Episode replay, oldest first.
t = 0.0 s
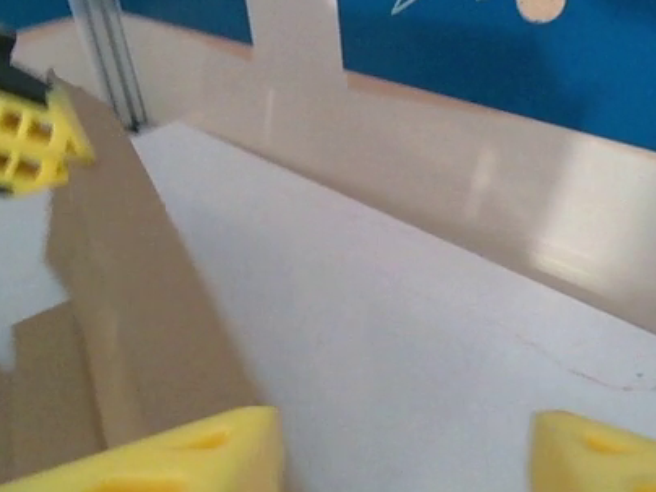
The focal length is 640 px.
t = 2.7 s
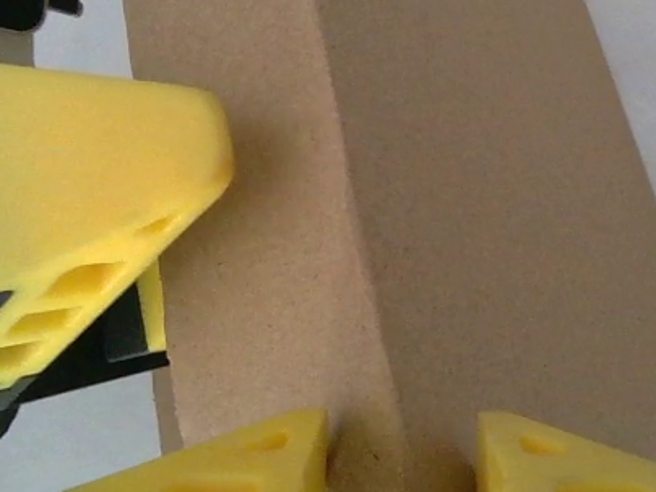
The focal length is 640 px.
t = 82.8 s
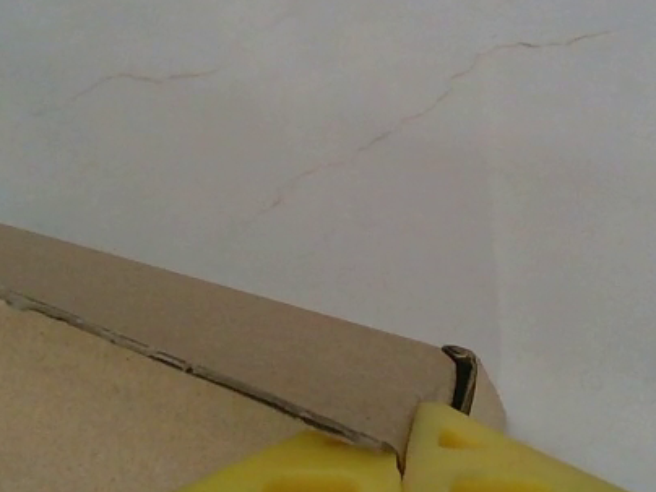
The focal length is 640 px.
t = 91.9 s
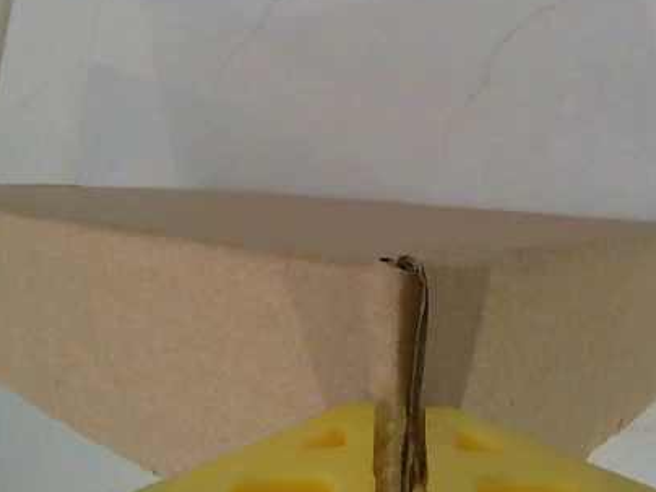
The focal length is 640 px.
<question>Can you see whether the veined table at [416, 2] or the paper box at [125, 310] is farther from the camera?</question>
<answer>veined table</answer>
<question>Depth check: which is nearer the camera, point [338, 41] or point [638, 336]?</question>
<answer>point [638, 336]</answer>
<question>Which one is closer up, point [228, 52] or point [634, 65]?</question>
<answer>point [634, 65]</answer>
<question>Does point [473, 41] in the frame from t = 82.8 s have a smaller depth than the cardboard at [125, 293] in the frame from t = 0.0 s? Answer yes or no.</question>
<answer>No</answer>
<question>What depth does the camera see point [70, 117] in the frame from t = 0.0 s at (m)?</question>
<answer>0.301</answer>
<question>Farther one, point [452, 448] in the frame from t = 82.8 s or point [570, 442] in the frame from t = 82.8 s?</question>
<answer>point [570, 442] in the frame from t = 82.8 s</answer>
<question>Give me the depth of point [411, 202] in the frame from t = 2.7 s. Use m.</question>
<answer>0.106</answer>
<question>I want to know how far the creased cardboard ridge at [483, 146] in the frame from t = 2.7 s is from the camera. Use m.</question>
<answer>0.129</answer>
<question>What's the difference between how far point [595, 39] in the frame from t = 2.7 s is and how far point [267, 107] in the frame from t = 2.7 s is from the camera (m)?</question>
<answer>0.112</answer>
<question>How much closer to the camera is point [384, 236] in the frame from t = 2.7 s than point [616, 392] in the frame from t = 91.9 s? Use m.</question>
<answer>0.057</answer>
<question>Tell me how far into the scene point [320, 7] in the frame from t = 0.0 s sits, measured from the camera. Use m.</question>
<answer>0.545</answer>
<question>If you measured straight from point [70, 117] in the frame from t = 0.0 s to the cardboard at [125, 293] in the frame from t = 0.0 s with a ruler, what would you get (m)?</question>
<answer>0.104</answer>
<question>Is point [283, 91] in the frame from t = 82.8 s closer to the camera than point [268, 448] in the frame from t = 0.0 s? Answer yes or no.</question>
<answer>No</answer>
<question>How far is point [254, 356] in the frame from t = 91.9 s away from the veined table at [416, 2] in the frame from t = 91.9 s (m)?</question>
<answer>0.239</answer>
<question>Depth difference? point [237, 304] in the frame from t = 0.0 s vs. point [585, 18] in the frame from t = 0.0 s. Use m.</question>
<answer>0.131</answer>
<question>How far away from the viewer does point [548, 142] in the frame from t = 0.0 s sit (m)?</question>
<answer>0.444</answer>
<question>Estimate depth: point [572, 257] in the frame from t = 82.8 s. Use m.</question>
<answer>0.282</answer>
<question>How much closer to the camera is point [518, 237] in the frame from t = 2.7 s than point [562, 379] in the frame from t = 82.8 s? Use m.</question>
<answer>0.135</answer>
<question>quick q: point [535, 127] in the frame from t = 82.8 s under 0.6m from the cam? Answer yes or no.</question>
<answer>Yes</answer>
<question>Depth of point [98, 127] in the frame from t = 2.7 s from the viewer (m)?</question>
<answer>0.089</answer>
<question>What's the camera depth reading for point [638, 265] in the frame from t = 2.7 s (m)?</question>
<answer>0.175</answer>
